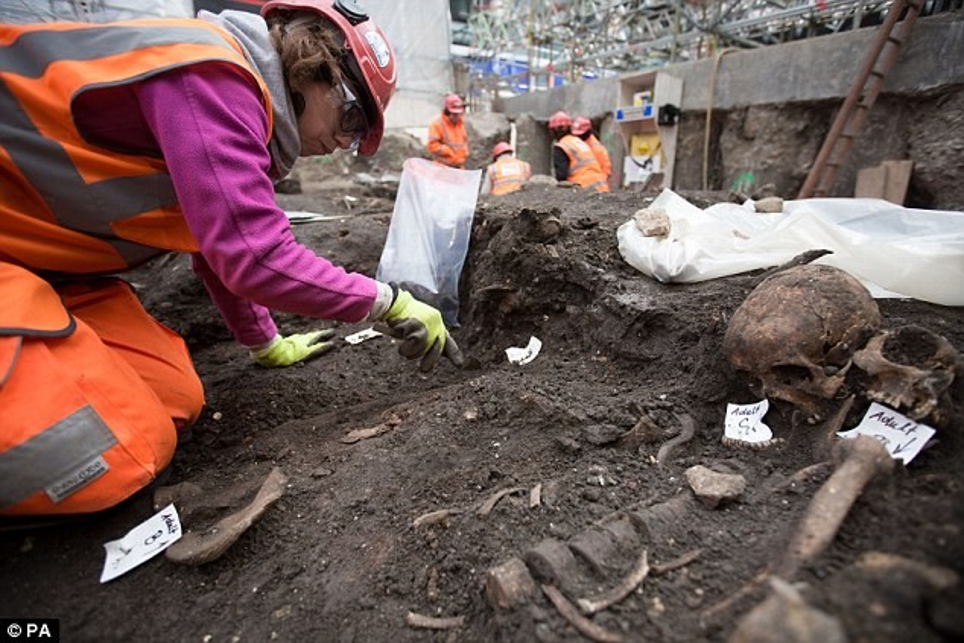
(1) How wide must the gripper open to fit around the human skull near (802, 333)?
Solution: Looks like 16.2 cm.
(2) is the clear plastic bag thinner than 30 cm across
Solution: yes
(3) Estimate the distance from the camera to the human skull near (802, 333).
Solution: It's about 71.7 cm away.
